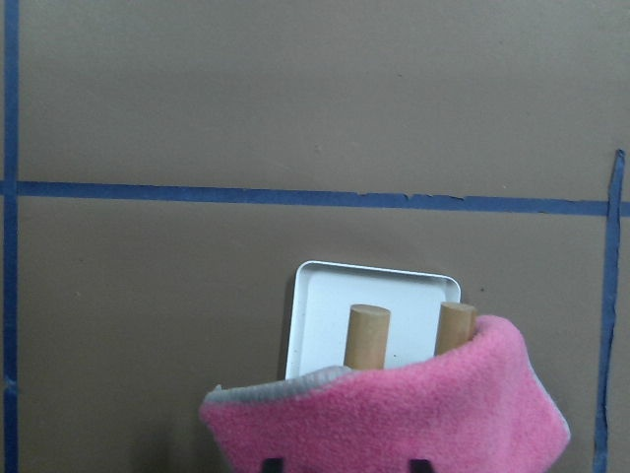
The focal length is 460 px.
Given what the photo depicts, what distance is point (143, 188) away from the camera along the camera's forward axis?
30.6 centimetres

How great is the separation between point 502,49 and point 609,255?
0.497 feet

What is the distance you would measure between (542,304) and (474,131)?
0.402 ft

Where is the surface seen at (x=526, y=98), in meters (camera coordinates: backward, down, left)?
(-0.297, -0.092, -0.137)

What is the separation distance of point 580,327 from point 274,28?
281 millimetres

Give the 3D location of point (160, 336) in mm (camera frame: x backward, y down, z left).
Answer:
(-309, 66, 104)

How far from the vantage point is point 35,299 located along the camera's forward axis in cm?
31.0

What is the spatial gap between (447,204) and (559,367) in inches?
5.16

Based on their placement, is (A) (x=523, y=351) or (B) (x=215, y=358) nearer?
(A) (x=523, y=351)

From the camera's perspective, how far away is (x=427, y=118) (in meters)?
0.30

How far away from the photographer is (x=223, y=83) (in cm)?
30.2

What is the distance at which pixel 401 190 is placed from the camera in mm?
301

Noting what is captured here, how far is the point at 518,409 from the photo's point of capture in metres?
0.18

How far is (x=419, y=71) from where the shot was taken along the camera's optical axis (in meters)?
0.30

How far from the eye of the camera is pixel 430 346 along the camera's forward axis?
30.4 centimetres

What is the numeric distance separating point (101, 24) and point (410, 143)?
219mm

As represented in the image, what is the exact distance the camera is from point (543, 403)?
19.2 cm

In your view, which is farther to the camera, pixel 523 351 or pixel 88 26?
pixel 88 26

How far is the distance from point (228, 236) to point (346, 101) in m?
0.12

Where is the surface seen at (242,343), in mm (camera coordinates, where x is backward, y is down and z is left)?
(-308, 70, 49)
